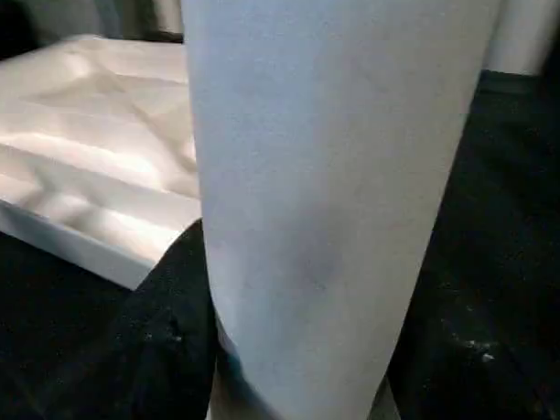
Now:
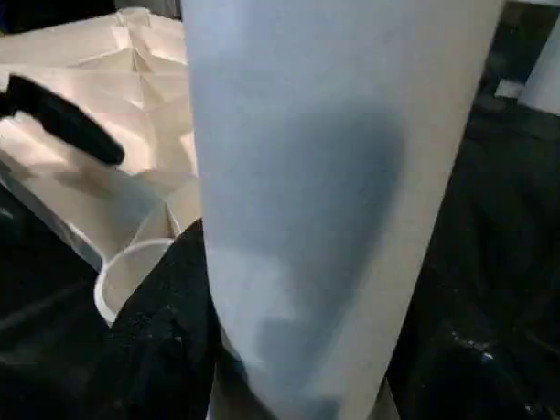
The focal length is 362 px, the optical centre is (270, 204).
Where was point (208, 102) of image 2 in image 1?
moved
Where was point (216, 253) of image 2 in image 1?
moved
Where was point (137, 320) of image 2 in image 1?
on the gripper
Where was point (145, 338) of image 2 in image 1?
on the gripper
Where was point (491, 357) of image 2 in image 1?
on the gripper
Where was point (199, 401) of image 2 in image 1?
on the gripper
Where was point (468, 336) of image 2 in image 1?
on the gripper
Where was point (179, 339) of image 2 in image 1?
on the gripper
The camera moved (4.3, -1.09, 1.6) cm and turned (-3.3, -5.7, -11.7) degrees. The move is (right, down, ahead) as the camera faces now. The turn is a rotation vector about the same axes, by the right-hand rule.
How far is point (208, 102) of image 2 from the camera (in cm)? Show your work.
In image 1: it moved, so can't triangulate
Depth ≈ 5.4 cm
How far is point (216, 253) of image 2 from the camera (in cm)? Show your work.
In image 1: it moved, so can't triangulate
Depth ≈ 6.5 cm
